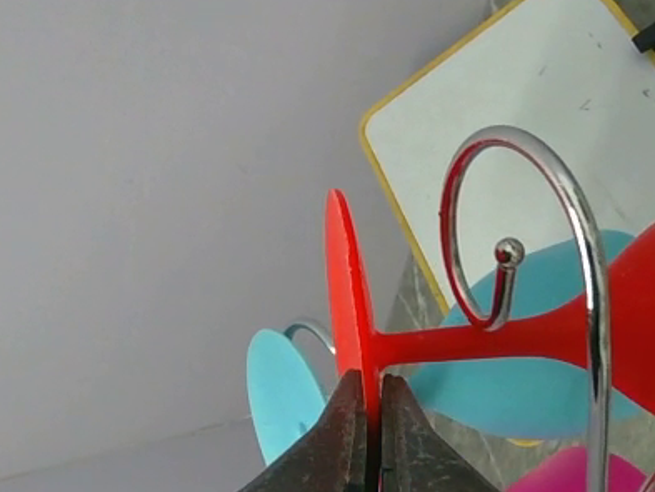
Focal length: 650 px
### Can you tell how far the point at x=17, y=469 is from the camera, in inches? Answer in JSON.
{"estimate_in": 25.5}

### Tell me how far into the scene the point at x=35, y=29 sits, measured from the camera. (in inches) Answer in JSON.
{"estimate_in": 18.2}

### Estimate the distance between the camera and the point at x=370, y=22. (in inches) Answer in JSON.
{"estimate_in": 22.3}

### Measure the straight-line distance from the point at x=35, y=29 to the point at x=215, y=272. (in inches) Answer in JSON.
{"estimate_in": 10.2}

